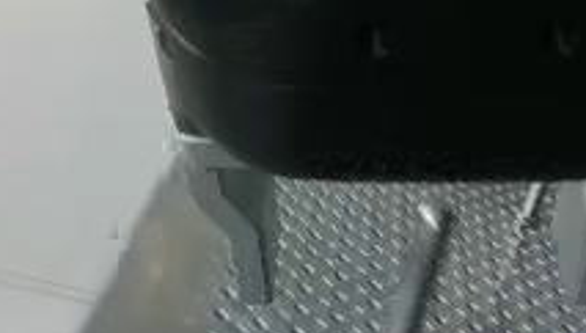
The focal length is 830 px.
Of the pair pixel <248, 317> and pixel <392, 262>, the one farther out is pixel <392, 262>.
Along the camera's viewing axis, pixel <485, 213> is 0.60 metres out.
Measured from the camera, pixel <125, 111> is 1.28 metres away.
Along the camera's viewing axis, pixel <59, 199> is 1.37 metres out.
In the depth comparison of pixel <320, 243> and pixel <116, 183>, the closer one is pixel <320, 243>.
